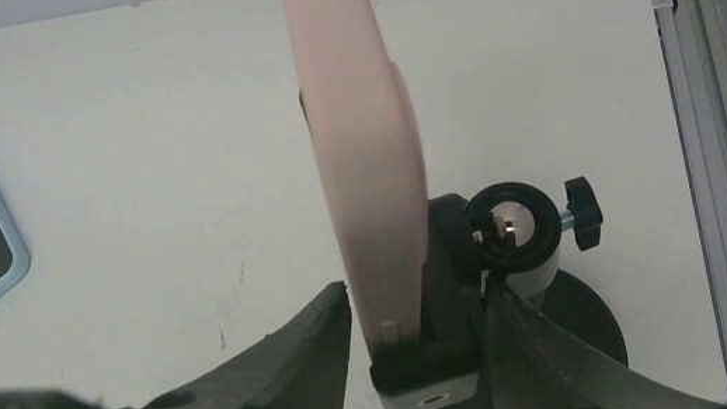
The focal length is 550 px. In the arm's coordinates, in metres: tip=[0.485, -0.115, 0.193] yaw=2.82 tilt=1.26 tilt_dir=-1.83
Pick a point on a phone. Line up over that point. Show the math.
Phone: at (2, 260)
Spot straight below the gripper: (481, 369)
Offset right in the picture ≈ -0.335 m
Offset up in the picture ≈ 0.080 m
Picture right, in the arm's axes = (cos(yaw), sin(yaw)) = (cos(2.82), sin(2.82)) = (-0.949, 0.316)
Picture up, in the arm's axes = (-sin(yaw), cos(yaw)) = (-0.316, -0.949)
Move = offset right × picture right + offset up × picture up = -0.335 × (-0.949, 0.316) + 0.080 × (-0.316, -0.949) = (0.293, -0.182) m
Goal = tip + move = (0.485, -0.115) + (0.293, -0.182) = (0.778, -0.297) m
Length of the move = √(0.293² + (-0.182)²) = 0.345 m
Lined up before the move (within 0.02 m)? 0.345 ≥ 0.02, so no
